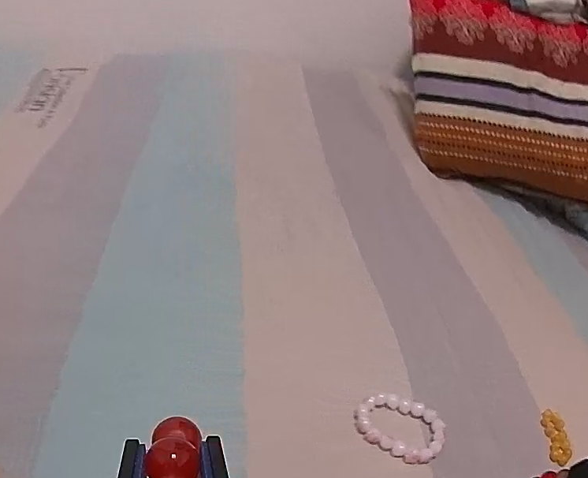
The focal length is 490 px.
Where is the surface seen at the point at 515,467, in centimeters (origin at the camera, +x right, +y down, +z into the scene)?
(20.6, 18.0, 36.0)

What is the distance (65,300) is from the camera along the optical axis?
416mm

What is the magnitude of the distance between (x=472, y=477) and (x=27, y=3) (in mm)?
1260

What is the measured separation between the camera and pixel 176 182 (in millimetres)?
654

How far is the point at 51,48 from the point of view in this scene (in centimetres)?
103.9

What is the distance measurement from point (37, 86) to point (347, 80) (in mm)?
688

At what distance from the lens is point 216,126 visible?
0.831m

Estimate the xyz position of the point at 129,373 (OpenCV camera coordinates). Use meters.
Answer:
(-0.130, 0.106, 0.358)

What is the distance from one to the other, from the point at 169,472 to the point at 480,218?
75.0 centimetres

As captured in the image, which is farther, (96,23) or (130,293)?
(96,23)

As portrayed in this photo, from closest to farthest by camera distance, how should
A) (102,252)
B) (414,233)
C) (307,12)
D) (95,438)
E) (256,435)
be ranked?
(95,438), (256,435), (102,252), (414,233), (307,12)

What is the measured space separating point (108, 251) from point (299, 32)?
848 mm

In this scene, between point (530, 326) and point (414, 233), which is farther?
point (414, 233)

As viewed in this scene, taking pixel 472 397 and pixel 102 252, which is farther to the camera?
pixel 102 252

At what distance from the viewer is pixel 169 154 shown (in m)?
0.720

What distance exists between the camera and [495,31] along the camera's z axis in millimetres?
805

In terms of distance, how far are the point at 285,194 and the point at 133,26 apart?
2.258 feet

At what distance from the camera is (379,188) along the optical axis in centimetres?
76.1

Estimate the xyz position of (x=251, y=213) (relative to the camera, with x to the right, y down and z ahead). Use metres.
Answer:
(-0.054, -0.033, 0.618)

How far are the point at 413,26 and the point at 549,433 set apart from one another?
29.82 inches

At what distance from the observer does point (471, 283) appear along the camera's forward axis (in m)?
0.591

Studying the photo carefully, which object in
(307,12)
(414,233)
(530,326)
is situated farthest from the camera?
(307,12)

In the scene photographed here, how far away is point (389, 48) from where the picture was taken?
117.2 centimetres
